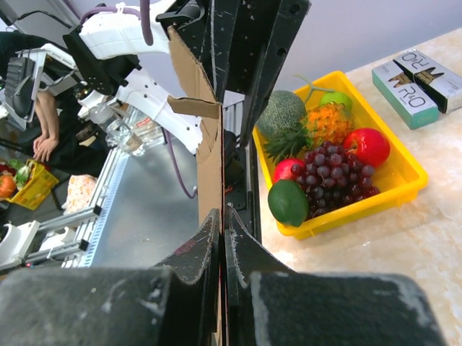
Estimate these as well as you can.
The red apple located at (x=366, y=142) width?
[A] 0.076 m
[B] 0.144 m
A

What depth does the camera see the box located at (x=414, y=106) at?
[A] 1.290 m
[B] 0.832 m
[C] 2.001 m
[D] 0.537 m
D

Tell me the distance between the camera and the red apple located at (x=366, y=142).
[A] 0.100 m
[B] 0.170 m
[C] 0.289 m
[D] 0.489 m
D

